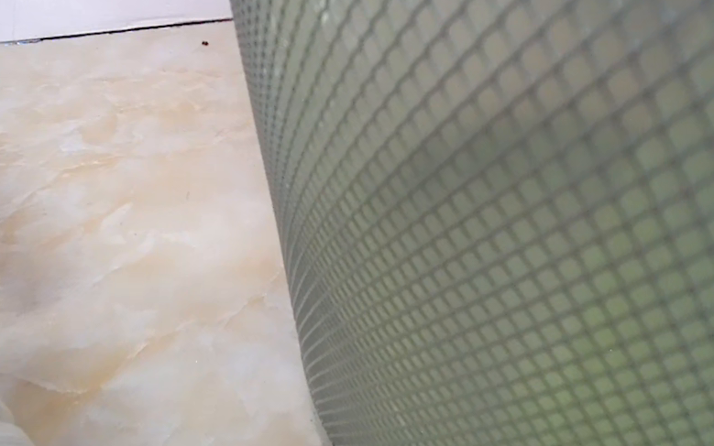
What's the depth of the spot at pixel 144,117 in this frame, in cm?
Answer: 33.8
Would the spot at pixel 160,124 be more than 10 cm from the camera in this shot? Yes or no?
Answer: yes
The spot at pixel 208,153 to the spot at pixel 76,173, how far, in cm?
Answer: 6.4
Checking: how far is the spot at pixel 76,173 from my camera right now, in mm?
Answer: 303
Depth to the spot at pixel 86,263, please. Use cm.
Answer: 26.0
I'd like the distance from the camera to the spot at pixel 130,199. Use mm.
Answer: 289
